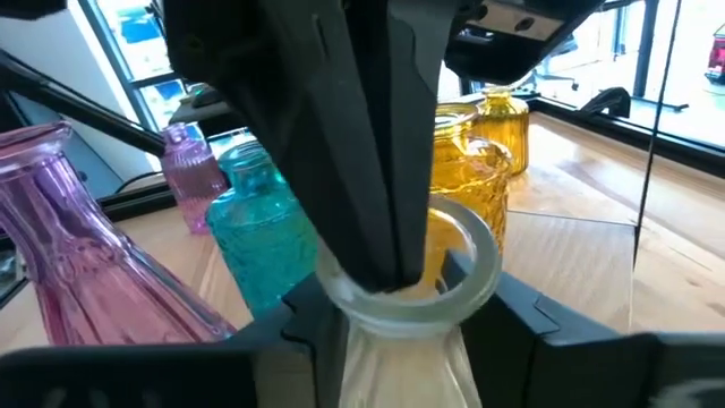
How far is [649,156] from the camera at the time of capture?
1.231 ft

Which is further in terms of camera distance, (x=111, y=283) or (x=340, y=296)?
(x=111, y=283)

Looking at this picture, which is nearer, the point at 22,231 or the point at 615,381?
the point at 615,381

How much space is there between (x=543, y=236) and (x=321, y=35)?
22.5 cm

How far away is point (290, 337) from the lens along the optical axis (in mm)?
59

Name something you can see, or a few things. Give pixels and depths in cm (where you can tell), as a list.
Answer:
- pink vase (68, 261): 11.2 cm
- clear vase (470, 255)
- yellow vase (470, 170): 17.8 cm
- teal vase (262, 221): 15.5 cm

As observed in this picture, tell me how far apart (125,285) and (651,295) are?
294 mm

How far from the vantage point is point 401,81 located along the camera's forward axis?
0.071 meters

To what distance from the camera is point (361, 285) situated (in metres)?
0.074

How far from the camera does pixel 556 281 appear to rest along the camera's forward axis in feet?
0.681

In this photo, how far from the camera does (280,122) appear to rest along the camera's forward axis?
0.065 m

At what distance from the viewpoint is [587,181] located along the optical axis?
0.376m

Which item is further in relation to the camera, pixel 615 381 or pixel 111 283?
pixel 111 283

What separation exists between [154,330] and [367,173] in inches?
4.37

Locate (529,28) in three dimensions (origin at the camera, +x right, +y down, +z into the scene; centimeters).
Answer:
(5.0, -5.5, 11.4)

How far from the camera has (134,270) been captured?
0.127 metres

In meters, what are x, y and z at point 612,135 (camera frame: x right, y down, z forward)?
(0.296, -0.083, 0.443)

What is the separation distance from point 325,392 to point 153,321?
0.093 metres
